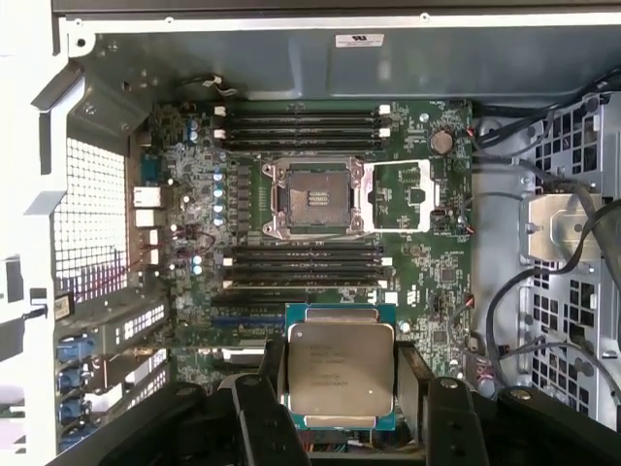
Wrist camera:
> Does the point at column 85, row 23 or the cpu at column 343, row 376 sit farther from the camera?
the point at column 85, row 23
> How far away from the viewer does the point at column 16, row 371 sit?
15.2 inches
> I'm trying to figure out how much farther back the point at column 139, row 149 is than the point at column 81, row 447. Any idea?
10.3 inches
